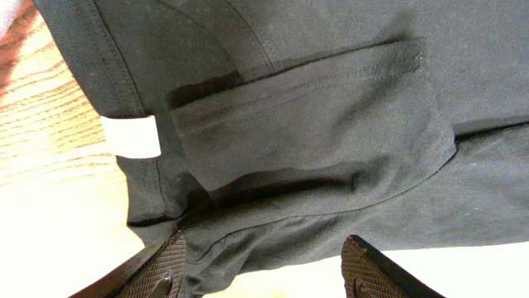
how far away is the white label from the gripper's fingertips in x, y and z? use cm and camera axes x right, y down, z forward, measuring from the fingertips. (-8.8, -3.9, 8.5)
